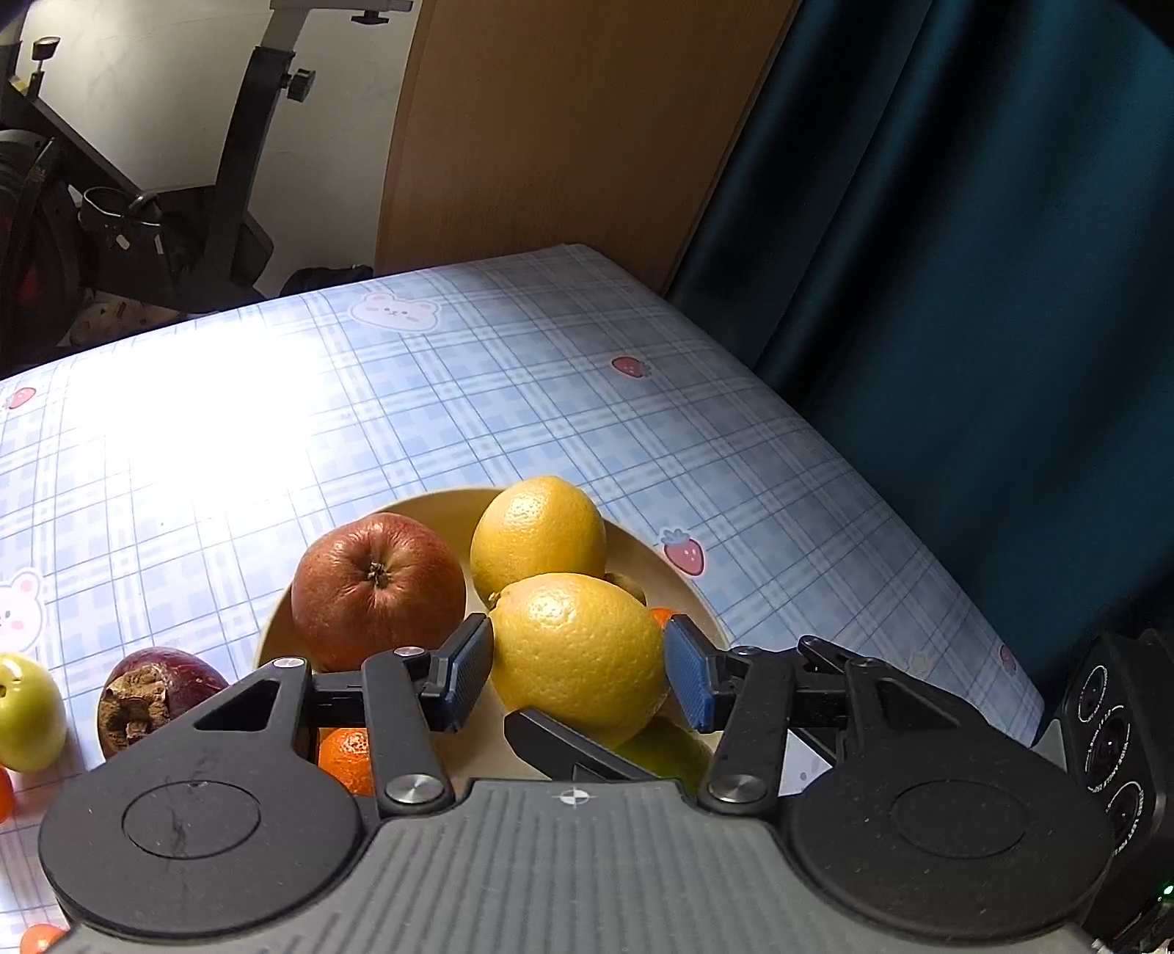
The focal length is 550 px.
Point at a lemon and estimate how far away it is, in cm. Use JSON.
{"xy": [540, 525], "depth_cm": 20.5}
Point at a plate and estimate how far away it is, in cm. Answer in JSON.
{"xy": [478, 750], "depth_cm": 19.4}
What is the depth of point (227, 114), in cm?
72.1
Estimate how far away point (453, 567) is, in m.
0.186
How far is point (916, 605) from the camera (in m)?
0.325
